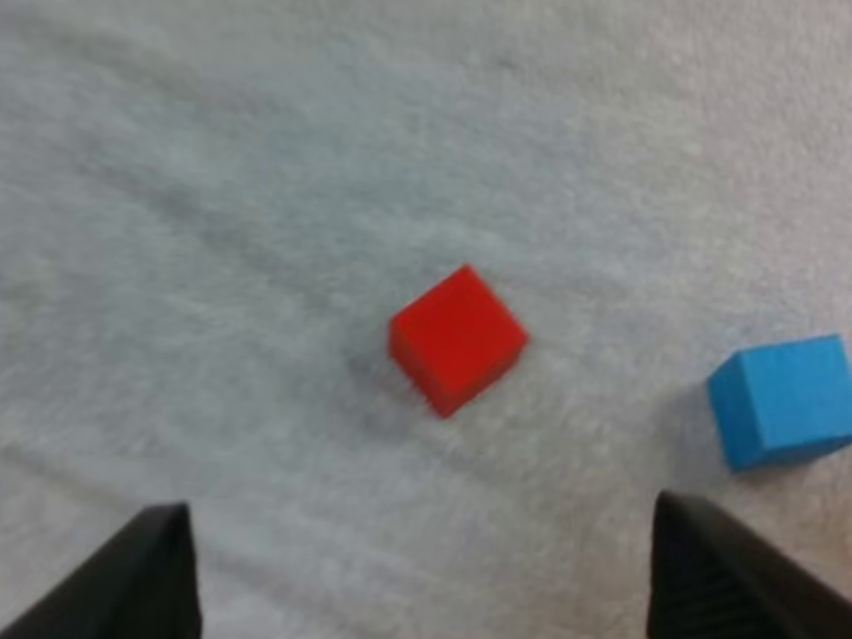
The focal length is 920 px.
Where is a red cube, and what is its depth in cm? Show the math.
Location: (457, 340)
Opposite edges: (408, 377), (501, 303)
Apparent size = √((501 − 408)² + (377 − 303)²) = 119 px
Real size ≈ 4.8 cm
Depth = focal length × real size ÷ apparent size = 920 × 4.8 ÷ 119 = 37.1 cm
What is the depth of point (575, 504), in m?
0.369
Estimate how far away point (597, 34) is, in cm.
44.4
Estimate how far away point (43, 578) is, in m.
0.362
